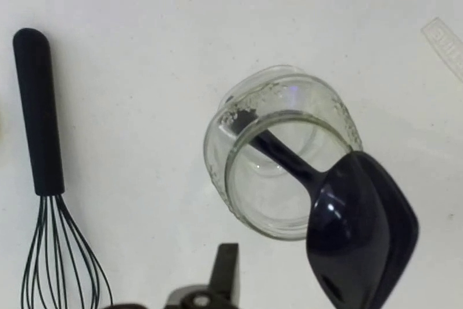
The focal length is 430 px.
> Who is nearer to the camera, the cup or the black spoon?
The black spoon
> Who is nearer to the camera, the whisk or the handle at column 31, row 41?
The handle
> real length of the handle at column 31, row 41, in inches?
5 inches
